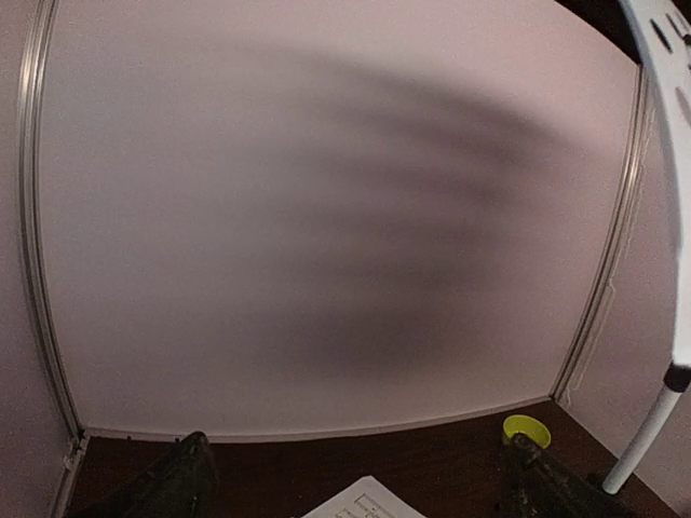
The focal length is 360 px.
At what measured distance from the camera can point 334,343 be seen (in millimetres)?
628

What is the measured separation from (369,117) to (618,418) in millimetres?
918

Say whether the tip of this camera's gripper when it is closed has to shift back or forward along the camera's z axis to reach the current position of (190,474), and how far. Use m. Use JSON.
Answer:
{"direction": "back", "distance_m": 0.017}

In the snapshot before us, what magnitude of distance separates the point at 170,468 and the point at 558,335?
3.162ft

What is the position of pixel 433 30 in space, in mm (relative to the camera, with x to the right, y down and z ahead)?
(126, -384, 488)

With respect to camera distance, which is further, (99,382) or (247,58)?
(99,382)

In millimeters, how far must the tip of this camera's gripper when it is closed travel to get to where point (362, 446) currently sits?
630

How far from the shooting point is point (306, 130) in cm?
49.4

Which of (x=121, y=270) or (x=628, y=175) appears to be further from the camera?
(x=628, y=175)

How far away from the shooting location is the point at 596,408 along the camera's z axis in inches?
31.03

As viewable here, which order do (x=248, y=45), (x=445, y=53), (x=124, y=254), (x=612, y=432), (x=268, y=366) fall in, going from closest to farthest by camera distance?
(x=248, y=45) < (x=124, y=254) < (x=445, y=53) < (x=268, y=366) < (x=612, y=432)

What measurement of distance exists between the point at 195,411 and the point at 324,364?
0.843 feet

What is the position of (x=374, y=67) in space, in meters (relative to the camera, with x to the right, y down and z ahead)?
(0.029, -0.304, 0.487)

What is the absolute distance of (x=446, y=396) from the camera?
0.762 m

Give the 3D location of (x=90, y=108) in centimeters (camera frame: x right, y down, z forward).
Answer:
(-37.6, -23.0, 38.6)

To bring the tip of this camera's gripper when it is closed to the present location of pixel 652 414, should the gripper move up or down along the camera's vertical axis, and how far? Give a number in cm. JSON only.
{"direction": "down", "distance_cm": 7.0}

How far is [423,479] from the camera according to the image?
1.914 ft

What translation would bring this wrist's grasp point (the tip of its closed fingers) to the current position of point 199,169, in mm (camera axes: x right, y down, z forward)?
(-221, -195, 376)

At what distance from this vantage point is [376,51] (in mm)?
478

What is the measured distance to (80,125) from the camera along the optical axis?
389mm

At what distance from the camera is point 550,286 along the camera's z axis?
0.760m

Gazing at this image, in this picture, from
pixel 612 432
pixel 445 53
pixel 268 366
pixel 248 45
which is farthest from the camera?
pixel 612 432

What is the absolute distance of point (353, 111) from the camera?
0.504 m

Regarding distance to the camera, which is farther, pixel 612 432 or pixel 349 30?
pixel 612 432

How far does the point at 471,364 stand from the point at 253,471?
1.636ft

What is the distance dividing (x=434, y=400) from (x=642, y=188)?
2.393ft

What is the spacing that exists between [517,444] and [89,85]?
1.958 ft
